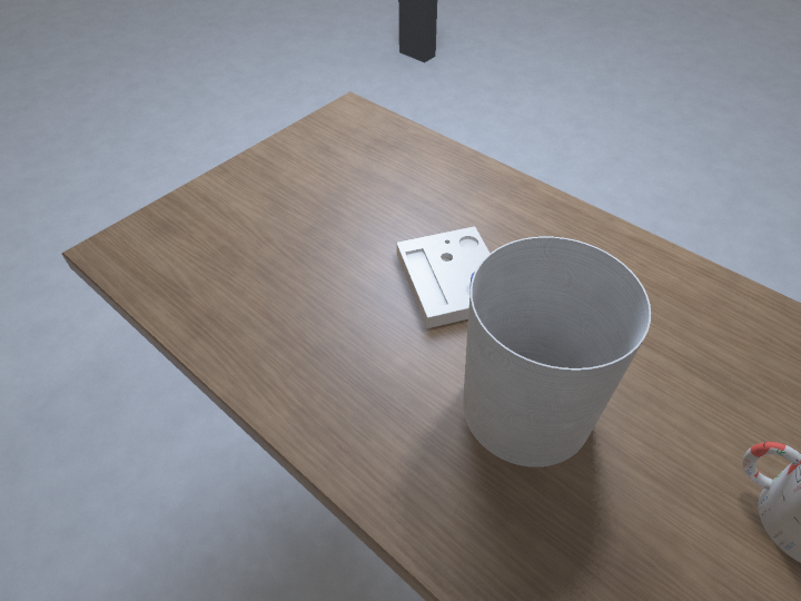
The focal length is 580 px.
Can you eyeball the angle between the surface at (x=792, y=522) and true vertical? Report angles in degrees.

Approx. 0°

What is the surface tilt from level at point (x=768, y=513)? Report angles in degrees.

Approx. 90°

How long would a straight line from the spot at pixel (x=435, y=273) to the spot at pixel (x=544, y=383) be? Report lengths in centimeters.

Approx. 27 cm

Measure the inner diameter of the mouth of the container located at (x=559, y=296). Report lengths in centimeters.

Approx. 14 cm

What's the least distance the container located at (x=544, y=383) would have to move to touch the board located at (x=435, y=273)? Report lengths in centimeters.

Approx. 6 cm

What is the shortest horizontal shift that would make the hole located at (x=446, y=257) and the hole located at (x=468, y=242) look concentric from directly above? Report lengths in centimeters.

Approx. 4 cm

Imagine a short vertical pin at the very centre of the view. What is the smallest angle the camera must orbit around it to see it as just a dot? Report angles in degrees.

Approx. 41°

